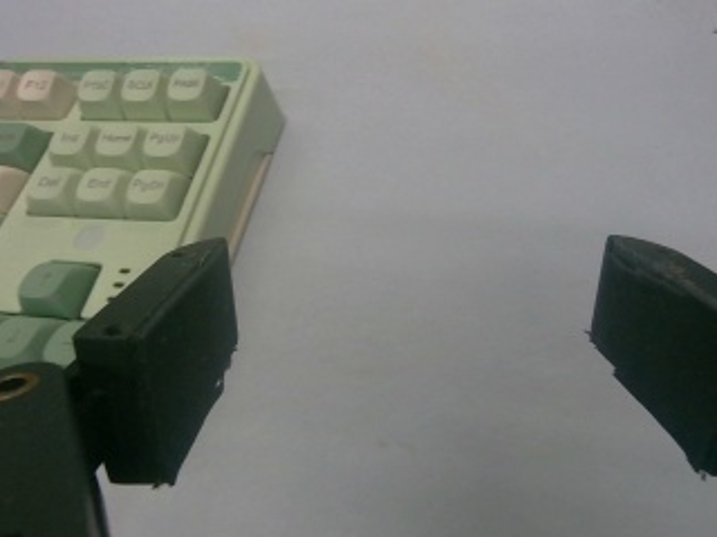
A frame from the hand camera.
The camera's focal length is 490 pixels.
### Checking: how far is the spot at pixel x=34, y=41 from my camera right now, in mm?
approximately 297 mm

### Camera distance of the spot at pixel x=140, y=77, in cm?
approximately 19 cm

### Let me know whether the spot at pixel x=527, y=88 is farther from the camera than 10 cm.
yes

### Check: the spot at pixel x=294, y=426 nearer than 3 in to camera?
no

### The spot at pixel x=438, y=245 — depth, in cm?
approximately 18 cm

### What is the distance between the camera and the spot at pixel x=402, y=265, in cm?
approximately 17 cm

